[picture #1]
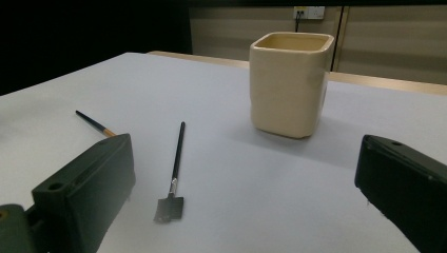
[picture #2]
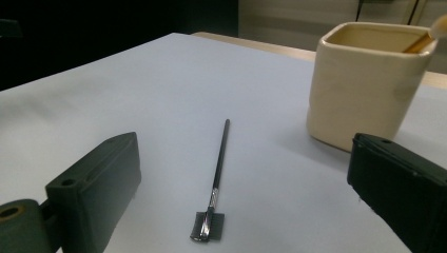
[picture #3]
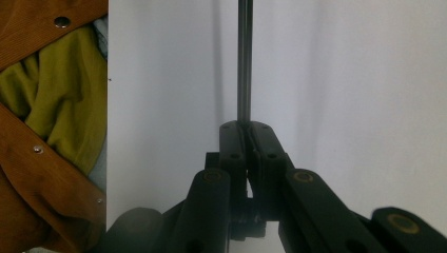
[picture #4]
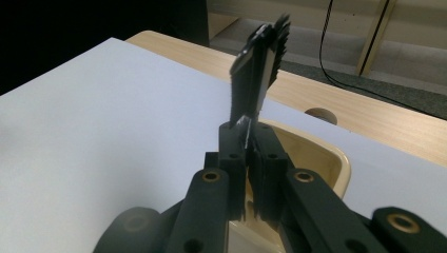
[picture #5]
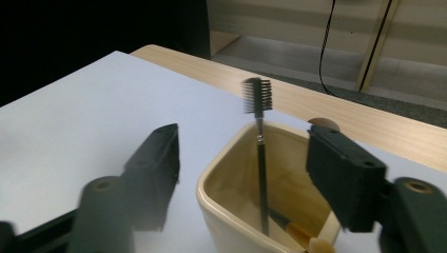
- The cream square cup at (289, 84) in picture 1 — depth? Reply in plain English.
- It's roughly 9.6 inches from the lens.
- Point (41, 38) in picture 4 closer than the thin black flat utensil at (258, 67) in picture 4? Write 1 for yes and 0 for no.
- 0
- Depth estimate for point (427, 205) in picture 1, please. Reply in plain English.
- 2.5 inches.
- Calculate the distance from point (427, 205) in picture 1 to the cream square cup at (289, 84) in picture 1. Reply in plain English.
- Estimated: 7.6 inches.
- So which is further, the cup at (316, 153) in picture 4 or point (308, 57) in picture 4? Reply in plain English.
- Point (308, 57) in picture 4 is the farther one.
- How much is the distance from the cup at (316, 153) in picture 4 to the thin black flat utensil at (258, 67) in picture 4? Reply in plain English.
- About 4.1 inches, straight-line.
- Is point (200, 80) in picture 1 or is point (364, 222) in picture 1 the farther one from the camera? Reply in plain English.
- The farther one is point (200, 80) in picture 1.
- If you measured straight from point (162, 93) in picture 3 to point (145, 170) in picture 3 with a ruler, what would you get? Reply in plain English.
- Straight line: 2.5 inches.
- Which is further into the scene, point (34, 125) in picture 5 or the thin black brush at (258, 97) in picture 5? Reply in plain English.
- Point (34, 125) in picture 5 is the more distant one.
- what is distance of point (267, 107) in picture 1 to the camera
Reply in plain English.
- That's 10.8 inches.
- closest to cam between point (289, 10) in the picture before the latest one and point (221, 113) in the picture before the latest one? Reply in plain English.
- That would be point (221, 113) in the picture before the latest one.
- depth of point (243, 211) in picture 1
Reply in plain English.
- Looks like 8.1 inches.
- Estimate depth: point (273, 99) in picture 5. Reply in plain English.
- 15.9 inches from the camera.
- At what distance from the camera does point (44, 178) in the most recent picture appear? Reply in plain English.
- Roughly 12.2 inches.
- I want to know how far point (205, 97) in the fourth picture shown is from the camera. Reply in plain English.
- 15.0 inches or so.
